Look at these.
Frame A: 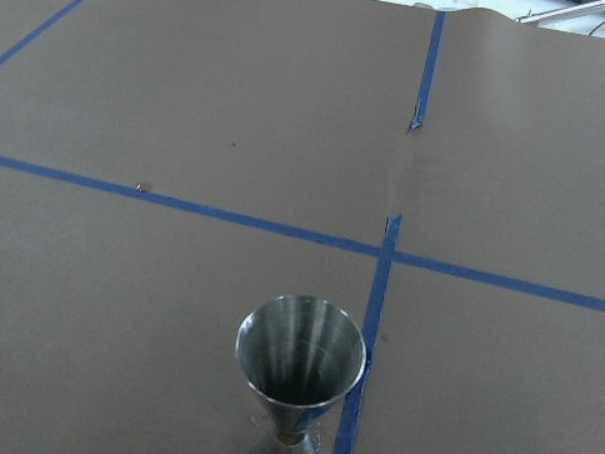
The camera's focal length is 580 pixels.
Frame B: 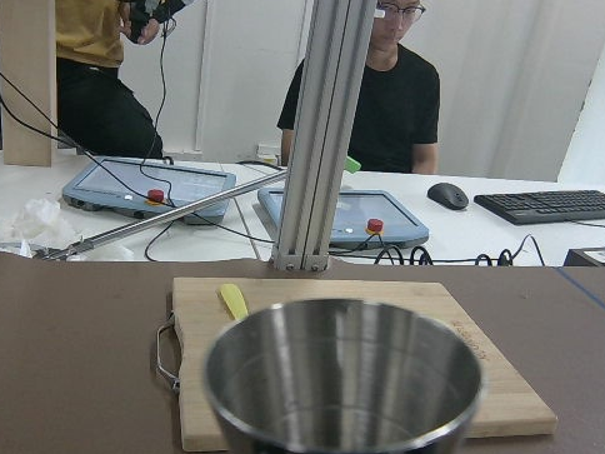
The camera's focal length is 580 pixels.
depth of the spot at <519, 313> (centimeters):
72.8
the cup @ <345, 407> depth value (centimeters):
15.1
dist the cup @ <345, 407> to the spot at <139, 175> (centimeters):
106.5
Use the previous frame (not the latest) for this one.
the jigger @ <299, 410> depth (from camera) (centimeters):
20.3
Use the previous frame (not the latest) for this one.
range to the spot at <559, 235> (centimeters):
43.4
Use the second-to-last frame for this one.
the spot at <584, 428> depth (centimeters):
32.6
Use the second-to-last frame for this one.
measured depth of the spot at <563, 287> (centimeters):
39.9
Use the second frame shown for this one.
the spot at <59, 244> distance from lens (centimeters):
86.7
